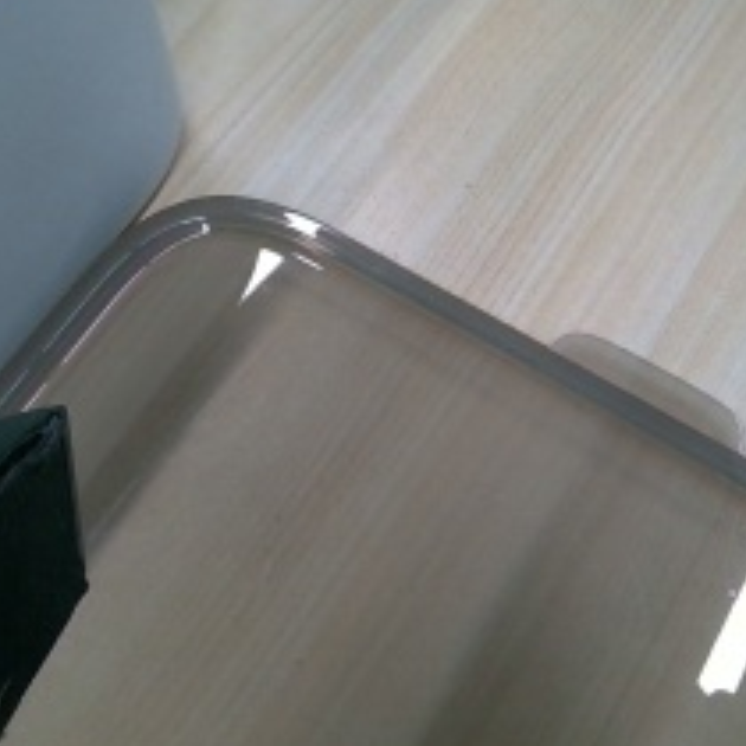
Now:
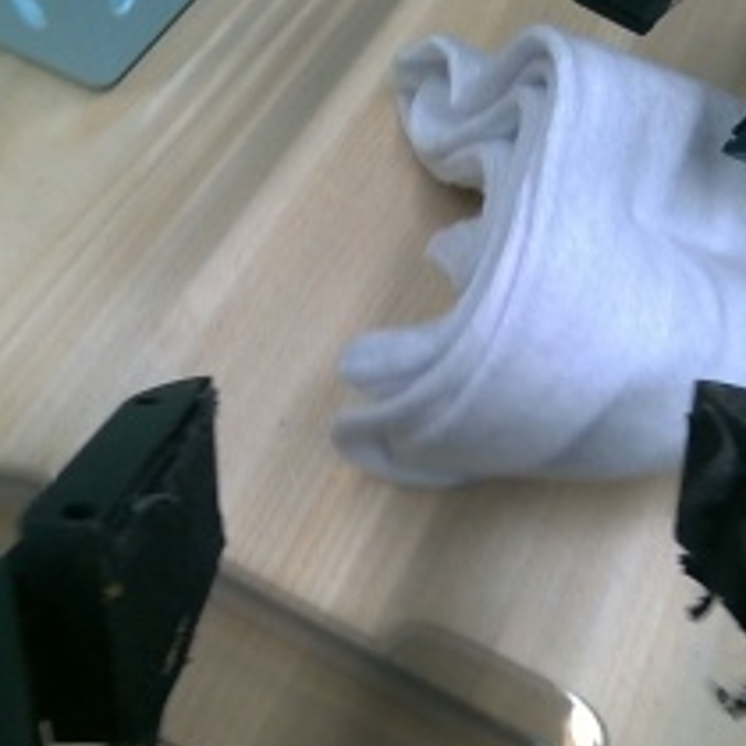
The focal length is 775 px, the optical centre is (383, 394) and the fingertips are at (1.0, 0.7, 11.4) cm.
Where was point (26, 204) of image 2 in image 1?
[257, 13]
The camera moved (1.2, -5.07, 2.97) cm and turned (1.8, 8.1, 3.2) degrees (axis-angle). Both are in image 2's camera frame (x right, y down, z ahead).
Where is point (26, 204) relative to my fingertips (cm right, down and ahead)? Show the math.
In image 1: (257, 13)
Lens distortion: small
Without the rotation = (257, 13) rotated by (-1.8, -8.1, -3.2) degrees = (123, 41)
Shift in y = 41 − 204 = -163 px
Pixels from centre = 41 − 394 = -353 px
Depth = (focal length × move down − pixels from centre × move ahead) / shift = (775 × (-5.07) − (-353) × 2.97) / (-163) = (-3929.25 − (-1048.41)) / (-163) = -2880.84 / (-163) = 17.7 cm
Right of the camera = (x − centre x) × depth / focal length = (26 − 383) × 17.7 / 775 = -8.2 cm
Down from the camera = (y − centre y) × depth / focal length = (204 − 394) × 17.7 / 775 = -4.3 cm
Offset = (right, down, depth) − fingertips = (-8.2, -4.3, 17.7) − (1.0, 0.7, 11.4) = (-9.2, -5.0, 6.3) cm
Between the fingers? no
